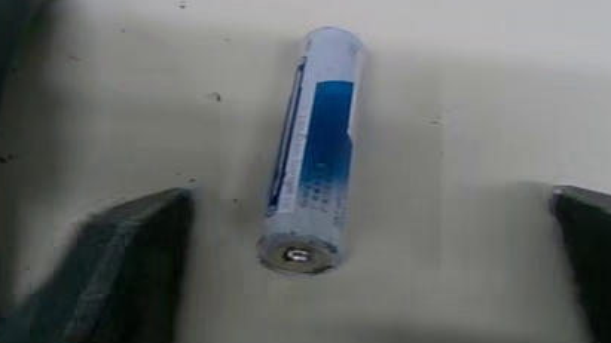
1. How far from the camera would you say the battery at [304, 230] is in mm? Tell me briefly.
Looks like 88 mm.
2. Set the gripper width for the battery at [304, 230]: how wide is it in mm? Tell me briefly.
Best guess: 13 mm.
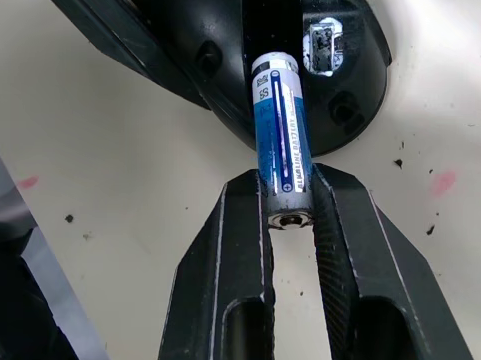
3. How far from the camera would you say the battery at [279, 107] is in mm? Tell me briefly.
Looks like 103 mm.
